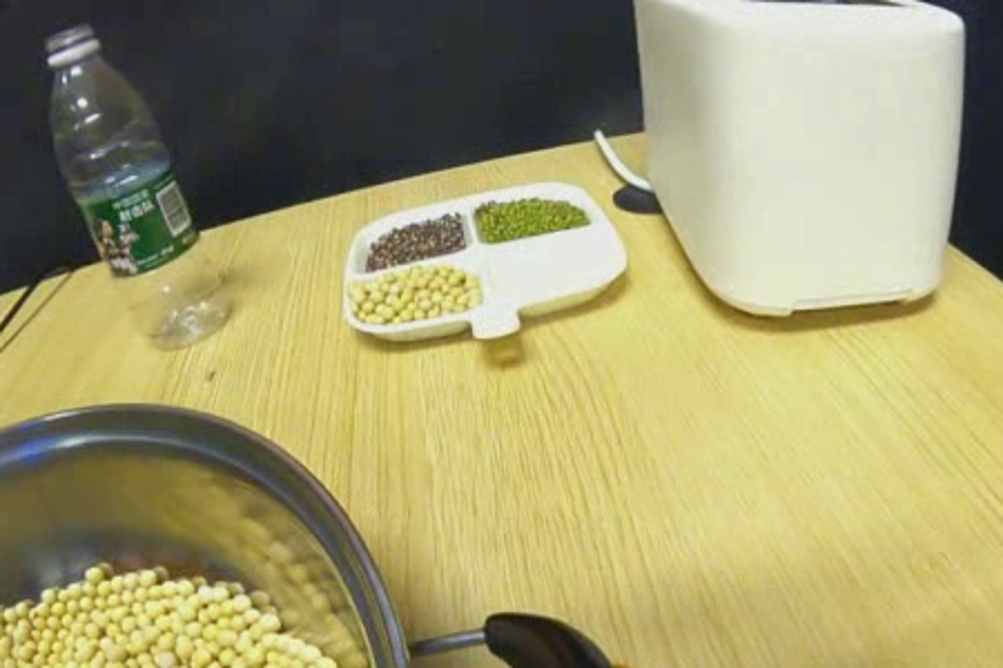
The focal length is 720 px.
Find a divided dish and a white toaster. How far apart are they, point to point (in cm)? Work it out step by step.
Divided dish: pixel (484, 257), depth: about 40.4 cm
White toaster: pixel (810, 136), depth: about 26.3 cm
Offset across the image: about 14.2 cm
Depth offset = 40.4 - 26.3 = 14.1 cm
Total distance = sqrt(offset across the image^2 + depth offset^2) = sqrt(14.2^2 + 14.1^2) = 20.0 cm
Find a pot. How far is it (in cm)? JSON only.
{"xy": [16, 515], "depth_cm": 22.1}
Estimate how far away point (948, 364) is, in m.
0.287
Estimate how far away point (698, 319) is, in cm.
34.9
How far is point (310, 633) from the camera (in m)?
0.194
